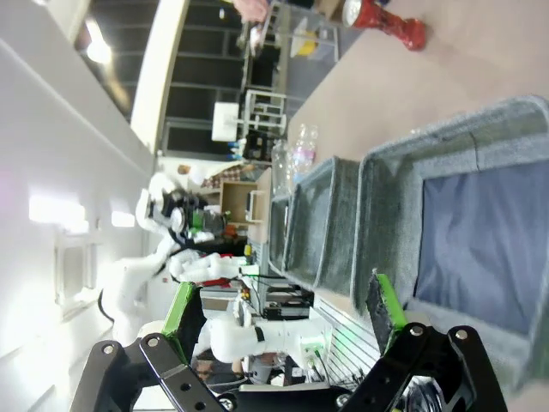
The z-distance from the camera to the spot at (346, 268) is 45.2 centimeters.
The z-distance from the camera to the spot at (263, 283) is 227.5 centimeters.
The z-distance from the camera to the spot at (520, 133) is 21.9 centimeters.
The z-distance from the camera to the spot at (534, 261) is 20.3 centimeters.
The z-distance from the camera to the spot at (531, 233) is 21.1 centimeters.
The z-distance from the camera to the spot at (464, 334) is 8.9 centimeters.
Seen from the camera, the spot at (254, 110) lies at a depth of 523.3 centimeters.
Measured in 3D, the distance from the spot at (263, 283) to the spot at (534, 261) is 214.9 centimeters.
